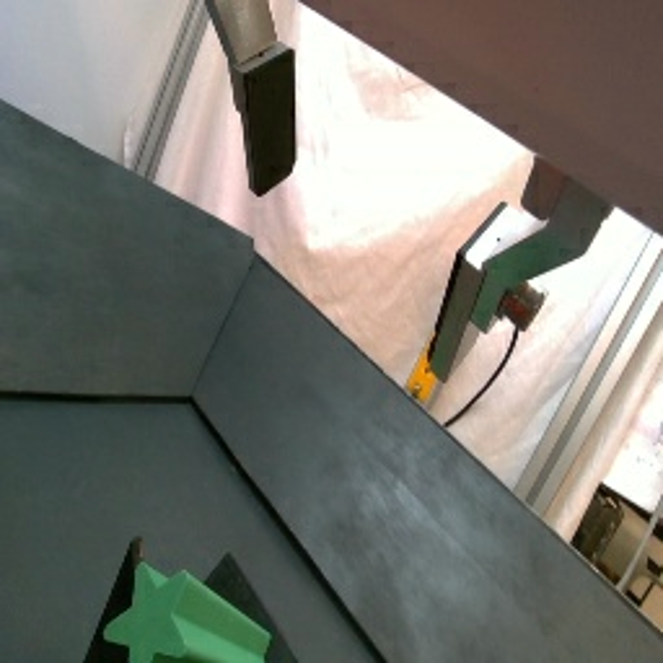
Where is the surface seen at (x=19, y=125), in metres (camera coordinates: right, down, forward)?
(-0.293, -0.151, 0.387)

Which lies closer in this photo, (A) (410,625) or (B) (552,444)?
(A) (410,625)

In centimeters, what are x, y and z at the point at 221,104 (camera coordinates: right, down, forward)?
(-22.5, -37.9, 88.7)

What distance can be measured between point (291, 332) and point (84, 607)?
0.362 metres

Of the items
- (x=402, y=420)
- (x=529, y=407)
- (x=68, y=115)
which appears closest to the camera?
(x=402, y=420)

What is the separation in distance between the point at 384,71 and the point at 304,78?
0.162 metres

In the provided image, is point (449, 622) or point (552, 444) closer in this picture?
point (449, 622)

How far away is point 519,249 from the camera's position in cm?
9.1

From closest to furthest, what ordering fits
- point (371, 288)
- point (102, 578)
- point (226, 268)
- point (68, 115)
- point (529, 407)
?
point (102, 578), point (529, 407), point (226, 268), point (371, 288), point (68, 115)

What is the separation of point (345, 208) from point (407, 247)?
0.125 meters

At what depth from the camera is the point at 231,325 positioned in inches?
23.15

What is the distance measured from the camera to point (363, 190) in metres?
0.674

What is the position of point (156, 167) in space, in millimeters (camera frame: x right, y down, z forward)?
(-397, -299, 959)

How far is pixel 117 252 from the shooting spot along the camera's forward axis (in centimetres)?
45.7

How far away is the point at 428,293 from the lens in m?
0.613

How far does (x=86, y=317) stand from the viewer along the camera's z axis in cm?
41.7

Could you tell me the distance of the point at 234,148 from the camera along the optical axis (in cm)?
85.0

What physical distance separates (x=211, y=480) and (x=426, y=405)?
11.77 inches

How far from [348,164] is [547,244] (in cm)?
64.4

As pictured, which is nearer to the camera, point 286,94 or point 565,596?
point 286,94

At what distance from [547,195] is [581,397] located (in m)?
0.506

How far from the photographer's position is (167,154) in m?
0.951

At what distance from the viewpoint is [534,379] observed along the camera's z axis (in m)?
0.541
